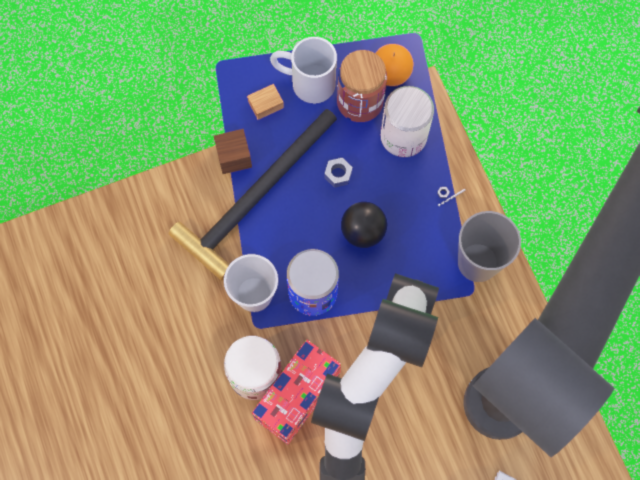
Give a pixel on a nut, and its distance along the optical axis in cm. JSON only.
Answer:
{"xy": [341, 165], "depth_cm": 161.6}

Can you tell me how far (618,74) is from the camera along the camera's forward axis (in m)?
2.386

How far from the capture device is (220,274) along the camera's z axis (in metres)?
1.552

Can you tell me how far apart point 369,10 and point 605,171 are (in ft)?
2.175

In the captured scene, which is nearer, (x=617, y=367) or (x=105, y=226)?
(x=105, y=226)

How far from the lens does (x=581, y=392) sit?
0.829 m

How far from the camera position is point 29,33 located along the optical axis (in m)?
2.413

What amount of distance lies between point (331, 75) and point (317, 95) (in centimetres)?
5.2

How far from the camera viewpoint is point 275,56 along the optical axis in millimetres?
1608

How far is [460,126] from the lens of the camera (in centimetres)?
165.3

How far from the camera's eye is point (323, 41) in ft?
5.234

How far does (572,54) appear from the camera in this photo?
2.401 metres

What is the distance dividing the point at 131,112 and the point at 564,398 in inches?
66.99

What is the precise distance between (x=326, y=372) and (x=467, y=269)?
261 mm

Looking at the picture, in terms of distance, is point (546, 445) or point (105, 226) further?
point (105, 226)

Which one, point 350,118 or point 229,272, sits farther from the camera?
point 350,118

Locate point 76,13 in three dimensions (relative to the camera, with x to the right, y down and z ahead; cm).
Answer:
(-57.4, -53.4, 242.9)

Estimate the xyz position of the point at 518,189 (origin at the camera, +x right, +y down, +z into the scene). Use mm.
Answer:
(443, -113, 2300)
